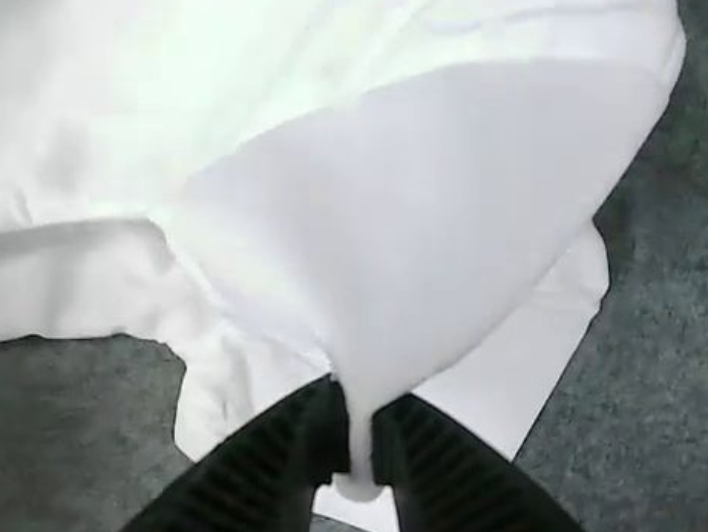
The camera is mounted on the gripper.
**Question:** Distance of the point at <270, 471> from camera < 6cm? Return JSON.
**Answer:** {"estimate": false}

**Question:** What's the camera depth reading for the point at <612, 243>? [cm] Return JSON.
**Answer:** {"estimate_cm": 21.6}

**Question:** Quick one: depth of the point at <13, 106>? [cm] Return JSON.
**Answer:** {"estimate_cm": 22.0}

